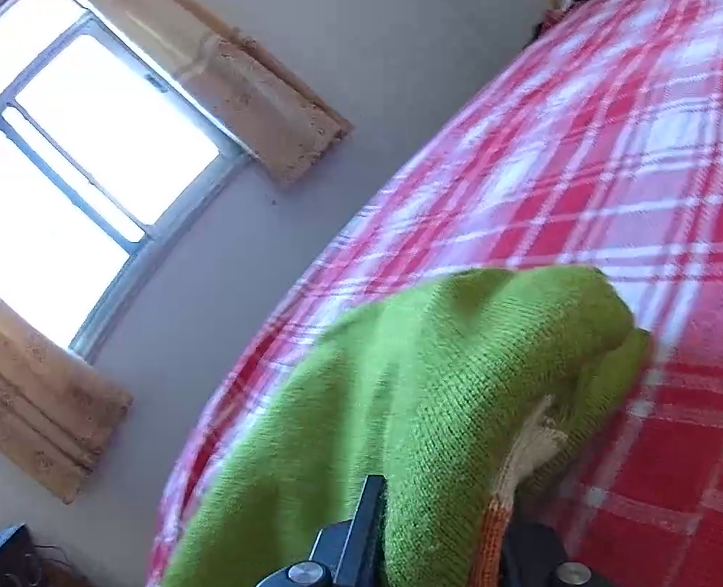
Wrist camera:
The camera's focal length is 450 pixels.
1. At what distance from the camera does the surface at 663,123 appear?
239 millimetres
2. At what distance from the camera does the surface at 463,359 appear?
113 millimetres
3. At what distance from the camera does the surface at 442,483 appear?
85 millimetres
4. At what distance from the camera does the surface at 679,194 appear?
183 millimetres
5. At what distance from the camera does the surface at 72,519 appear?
1161 millimetres
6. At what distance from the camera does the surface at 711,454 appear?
96 millimetres
